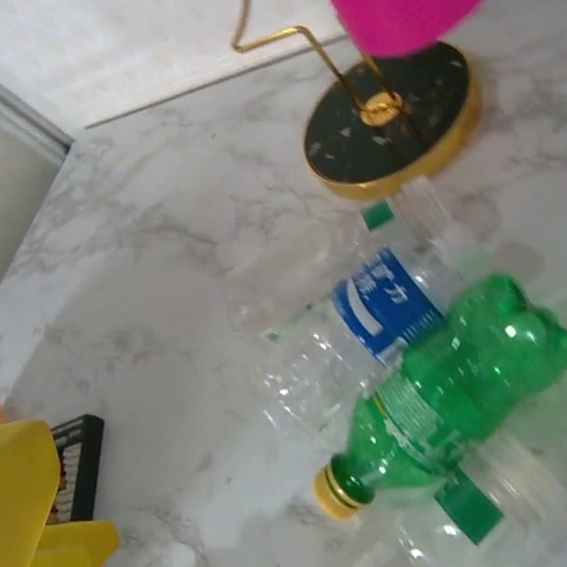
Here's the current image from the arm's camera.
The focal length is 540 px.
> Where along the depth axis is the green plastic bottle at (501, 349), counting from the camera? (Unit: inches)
9.8
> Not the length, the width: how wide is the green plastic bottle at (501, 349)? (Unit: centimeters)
4.8
